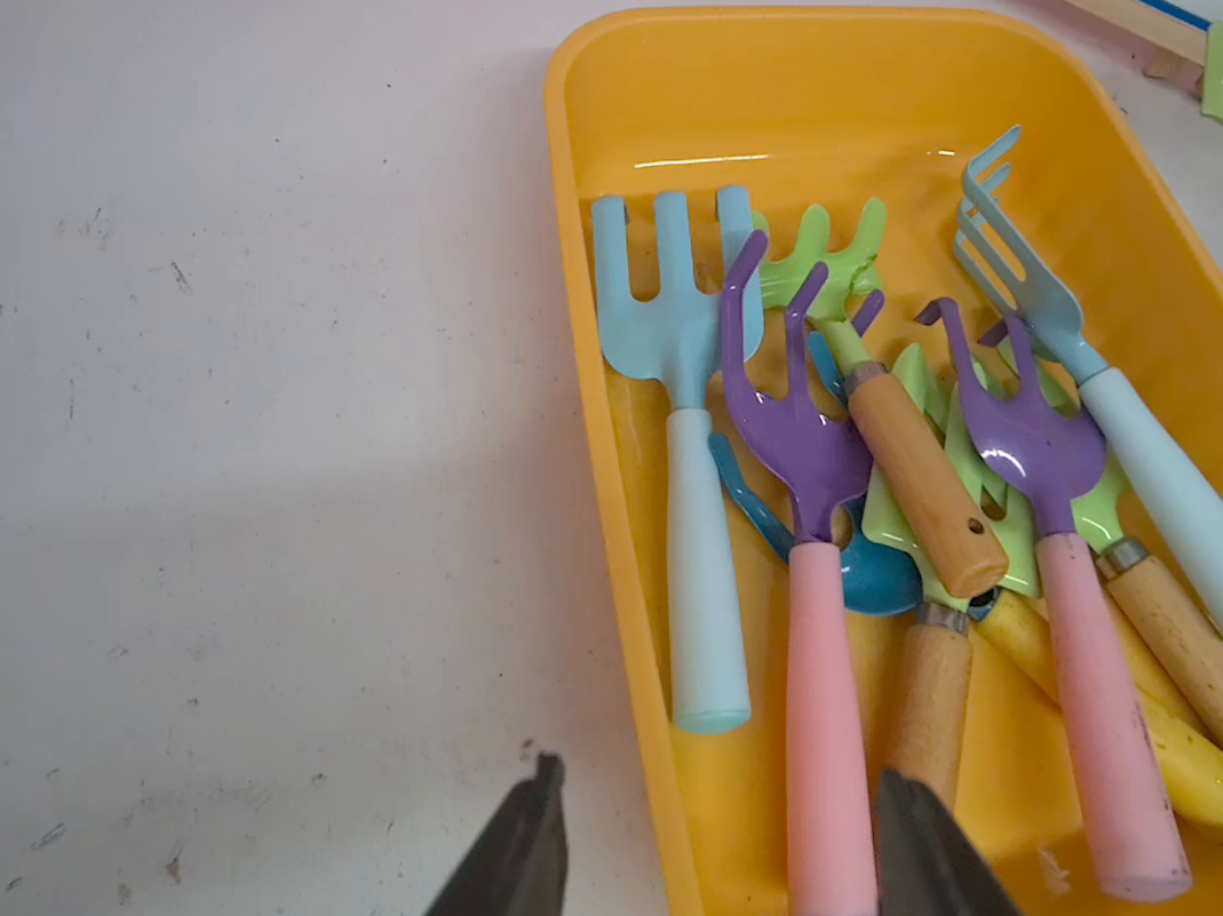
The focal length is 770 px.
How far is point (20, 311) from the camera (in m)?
0.285
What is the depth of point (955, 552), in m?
0.248
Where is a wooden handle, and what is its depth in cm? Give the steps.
Pixel: (943, 512)
Endpoints: (858, 367), (986, 590)
Span in the image = sqrt((986 - 858)^2 + (590 - 367)^2) = 257 px
Physical span: about 9.0 cm
Distance = focal length * physical span / span in the image = 770 * 9.0 / 257 = 27.0 cm
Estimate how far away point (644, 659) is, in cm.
19.5
